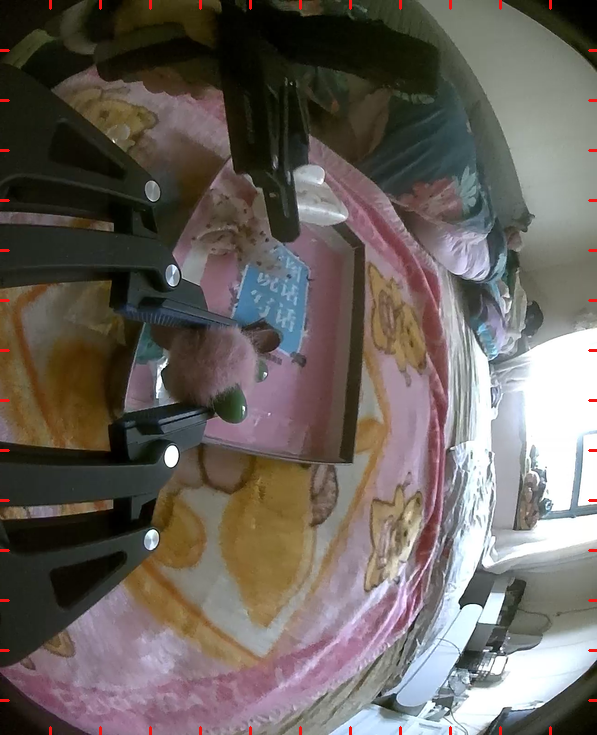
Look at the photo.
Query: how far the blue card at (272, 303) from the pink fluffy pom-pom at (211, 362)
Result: Going straight from the blue card at (272, 303) to the pink fluffy pom-pom at (211, 362) covers 18.7cm.
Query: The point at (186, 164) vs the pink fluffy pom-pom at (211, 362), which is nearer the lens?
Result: When the point at (186, 164) and the pink fluffy pom-pom at (211, 362) are compared by distance to the camera, the closer is the pink fluffy pom-pom at (211, 362).
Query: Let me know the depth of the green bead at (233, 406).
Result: The green bead at (233, 406) lies at roughly 10.3cm from the camera.
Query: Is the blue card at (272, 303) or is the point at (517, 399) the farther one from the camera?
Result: Between the blue card at (272, 303) and the point at (517, 399), the greater distance from the camera belongs to the point at (517, 399).
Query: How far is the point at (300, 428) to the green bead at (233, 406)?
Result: The segment joining the point at (300, 428) and the green bead at (233, 406) has a length of 18.6cm.
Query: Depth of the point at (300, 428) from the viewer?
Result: Seen from the camera, the point at (300, 428) lies at a depth of 28.0cm.
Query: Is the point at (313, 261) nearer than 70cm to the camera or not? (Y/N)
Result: Y
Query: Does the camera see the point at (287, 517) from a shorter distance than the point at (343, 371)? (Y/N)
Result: Y
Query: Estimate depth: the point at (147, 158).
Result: From where the picture was taken, the point at (147, 158) is about 18.9cm away.
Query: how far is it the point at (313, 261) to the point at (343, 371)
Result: The point at (313, 261) and the point at (343, 371) sit about 14.4cm from each other.
